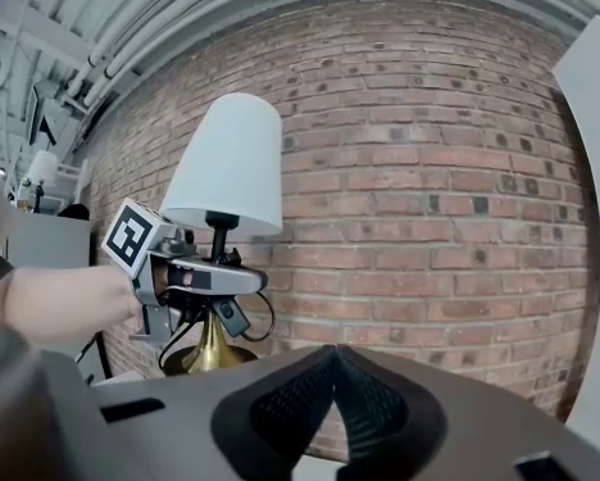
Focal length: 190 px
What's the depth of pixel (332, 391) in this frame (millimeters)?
Roughly 92 millimeters from the viewpoint.
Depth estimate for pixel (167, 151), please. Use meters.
Pixel (167, 151) sits about 0.713 meters away.
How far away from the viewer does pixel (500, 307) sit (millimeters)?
279 millimeters.
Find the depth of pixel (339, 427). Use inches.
Its depth is about 15.2 inches.
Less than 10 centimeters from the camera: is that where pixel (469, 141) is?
no
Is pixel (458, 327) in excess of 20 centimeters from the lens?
yes
